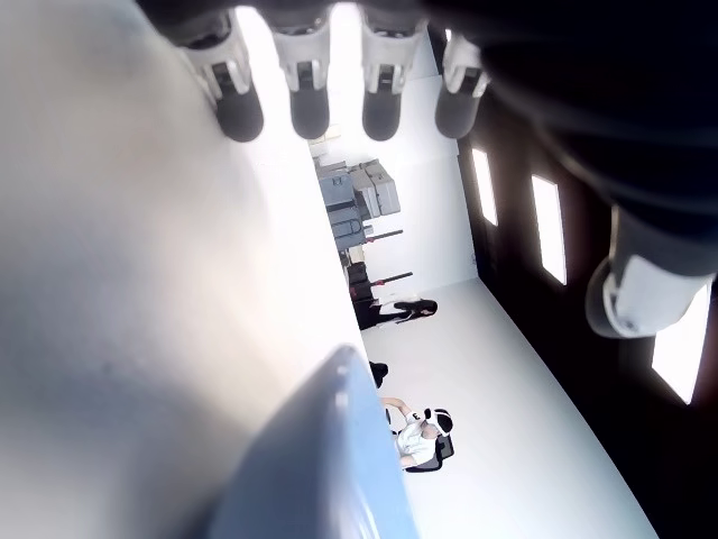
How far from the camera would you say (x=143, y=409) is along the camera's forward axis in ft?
0.222

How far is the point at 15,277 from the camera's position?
4.6 cm

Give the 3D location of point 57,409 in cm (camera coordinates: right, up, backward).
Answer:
(-3.8, -1.7, -4.8)

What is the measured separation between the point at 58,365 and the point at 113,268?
23 millimetres

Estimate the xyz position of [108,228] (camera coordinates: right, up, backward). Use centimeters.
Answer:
(-4.2, 0.8, -7.0)

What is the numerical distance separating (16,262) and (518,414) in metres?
3.737

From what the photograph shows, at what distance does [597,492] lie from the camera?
2552 mm

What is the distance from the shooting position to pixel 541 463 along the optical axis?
291.1cm

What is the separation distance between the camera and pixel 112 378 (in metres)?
0.062

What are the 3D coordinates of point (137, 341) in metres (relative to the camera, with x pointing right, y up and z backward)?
(-0.037, -0.011, -0.072)

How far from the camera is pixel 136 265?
0.078 metres

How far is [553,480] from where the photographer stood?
2748mm

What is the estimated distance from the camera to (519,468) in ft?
9.537

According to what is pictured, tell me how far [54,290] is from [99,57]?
50 millimetres

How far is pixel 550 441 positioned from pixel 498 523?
81.5 centimetres

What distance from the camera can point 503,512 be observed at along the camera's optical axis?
2.615 m
